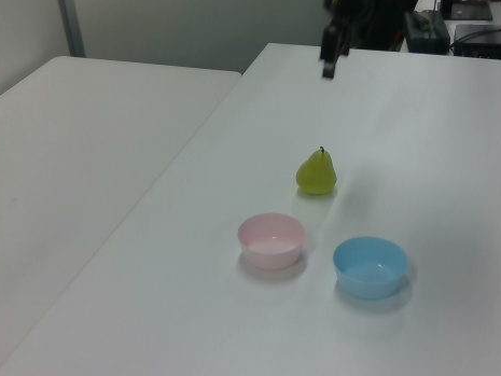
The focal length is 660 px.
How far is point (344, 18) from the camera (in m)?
1.11
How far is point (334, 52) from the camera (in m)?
1.11
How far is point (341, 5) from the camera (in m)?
1.09
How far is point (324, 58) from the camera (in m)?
1.12
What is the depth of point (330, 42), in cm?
110.6
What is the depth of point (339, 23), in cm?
111.3
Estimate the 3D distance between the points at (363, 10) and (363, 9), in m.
0.002
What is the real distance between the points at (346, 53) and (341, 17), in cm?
13.3
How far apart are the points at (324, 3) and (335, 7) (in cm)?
2.8
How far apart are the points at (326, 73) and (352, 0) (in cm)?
13.4
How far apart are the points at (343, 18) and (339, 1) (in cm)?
3.0
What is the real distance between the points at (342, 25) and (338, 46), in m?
0.04
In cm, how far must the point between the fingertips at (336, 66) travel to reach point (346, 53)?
4.4
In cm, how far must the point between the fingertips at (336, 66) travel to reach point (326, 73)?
5.5
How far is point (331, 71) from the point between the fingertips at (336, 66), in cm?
6.0
